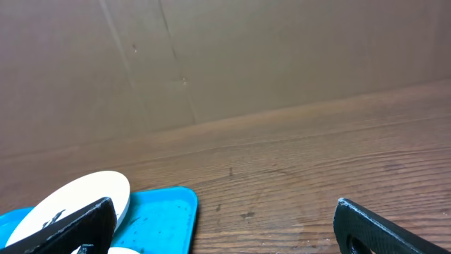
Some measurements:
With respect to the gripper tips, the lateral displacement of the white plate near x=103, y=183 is 22.3 cm left.
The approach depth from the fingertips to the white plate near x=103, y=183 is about 26.5 cm.
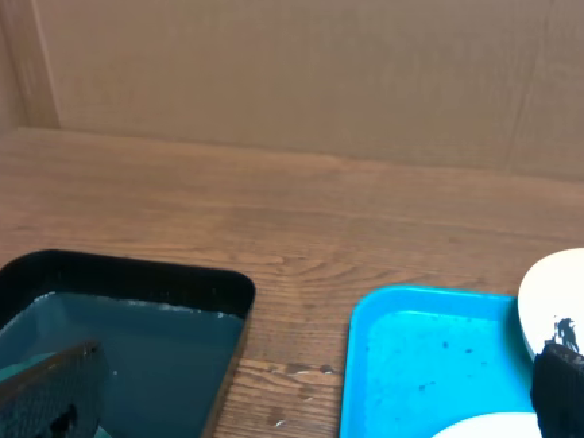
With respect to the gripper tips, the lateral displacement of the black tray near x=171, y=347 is 10.4 cm left.
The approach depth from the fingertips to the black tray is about 15.9 cm.
